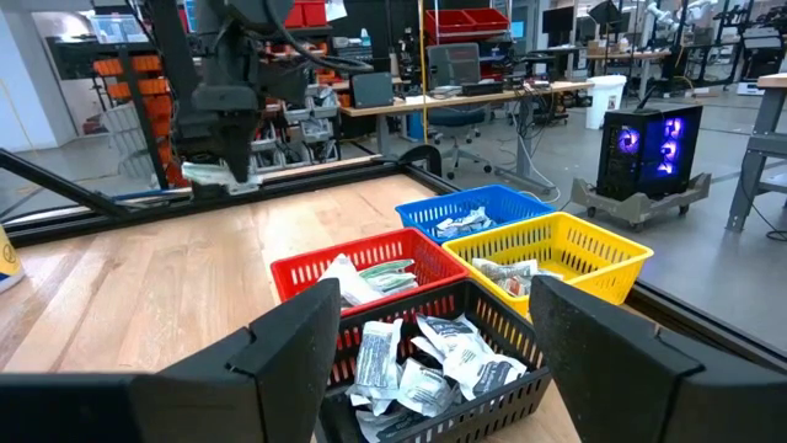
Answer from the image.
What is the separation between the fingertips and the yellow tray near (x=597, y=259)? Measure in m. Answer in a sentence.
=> The yellow tray near (x=597, y=259) sits 0.34 metres from the gripper's fingertips.
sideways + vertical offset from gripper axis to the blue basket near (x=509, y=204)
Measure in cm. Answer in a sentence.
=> To center the blue basket near (x=509, y=204) on the tool axis, the gripper moves 13 centimetres to the right and 10 centimetres down.
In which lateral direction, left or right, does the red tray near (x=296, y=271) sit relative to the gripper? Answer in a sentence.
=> With the gripper as reference, the red tray near (x=296, y=271) sits to the left.
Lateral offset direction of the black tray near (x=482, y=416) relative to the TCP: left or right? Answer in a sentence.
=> In this image, the black tray near (x=482, y=416) sits on the gripper's right.
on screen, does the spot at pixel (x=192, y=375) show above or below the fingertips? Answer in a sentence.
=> In the picture, the spot at pixel (x=192, y=375) is below the fingertips.
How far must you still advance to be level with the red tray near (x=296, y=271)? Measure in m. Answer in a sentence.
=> To be level with the red tray near (x=296, y=271), the gripper must still advance 0.25 metres.
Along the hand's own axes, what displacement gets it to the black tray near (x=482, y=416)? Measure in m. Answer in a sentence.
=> Using the gripper's own axes, the move from the fingertips to the black tray near (x=482, y=416) is 0.04 metres to the right, 0.14 metres down and 0.09 metres forward.
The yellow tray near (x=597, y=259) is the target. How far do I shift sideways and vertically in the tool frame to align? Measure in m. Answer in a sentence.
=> In the gripper's own frame, pointing the fingers straight at the yellow tray near (x=597, y=259) calls for a shift of 0.19 metres to the right and 0.11 metres down.
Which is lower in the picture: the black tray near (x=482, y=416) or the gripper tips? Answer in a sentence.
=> In the picture, the black tray near (x=482, y=416) appears lower than the gripper tips.
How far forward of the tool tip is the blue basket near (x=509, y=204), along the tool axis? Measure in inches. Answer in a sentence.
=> For the fingertips to be even with the blue basket near (x=509, y=204), the arm must advance 15 inches.
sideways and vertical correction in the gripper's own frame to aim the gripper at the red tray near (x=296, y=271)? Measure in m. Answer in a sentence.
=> The sideways and vertical offset from the gripper's axis to the red tray near (x=296, y=271) is 0.10 metres to the left and 0.12 metres down.
